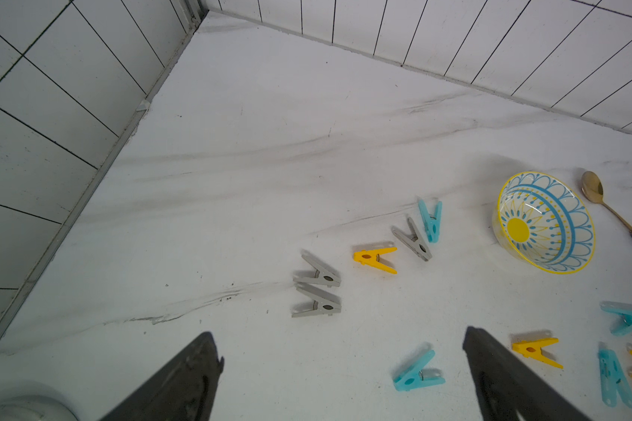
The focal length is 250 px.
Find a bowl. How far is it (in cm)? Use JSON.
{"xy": [544, 229], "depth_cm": 34.4}
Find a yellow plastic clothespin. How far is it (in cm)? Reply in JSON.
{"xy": [369, 258], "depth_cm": 30.9}
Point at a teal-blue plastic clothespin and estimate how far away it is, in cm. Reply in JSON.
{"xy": [431, 222], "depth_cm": 33.7}
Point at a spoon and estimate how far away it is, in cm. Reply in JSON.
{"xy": [591, 184], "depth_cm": 38.4}
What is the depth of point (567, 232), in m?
0.326
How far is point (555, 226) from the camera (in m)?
0.337
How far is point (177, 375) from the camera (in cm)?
7.3
